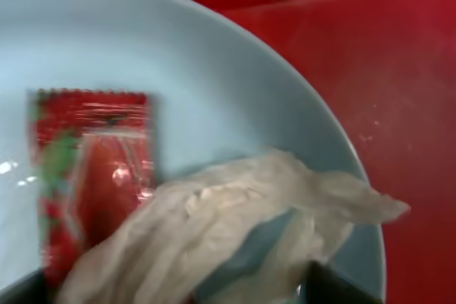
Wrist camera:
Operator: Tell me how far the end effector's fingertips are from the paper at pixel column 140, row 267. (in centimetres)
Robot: Distance is 1.8 cm.
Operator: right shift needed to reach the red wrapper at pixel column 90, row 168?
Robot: nope
